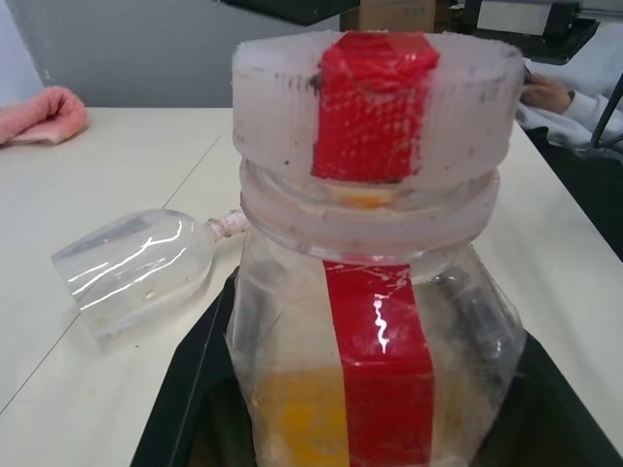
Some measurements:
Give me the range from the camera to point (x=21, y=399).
About 22.1 cm.
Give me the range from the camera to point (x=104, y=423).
About 20.7 cm.
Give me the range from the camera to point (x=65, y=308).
About 27.2 cm.
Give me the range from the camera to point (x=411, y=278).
About 6.2 cm.
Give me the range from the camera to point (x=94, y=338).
About 25.1 cm.
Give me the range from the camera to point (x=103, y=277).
About 22.4 cm.
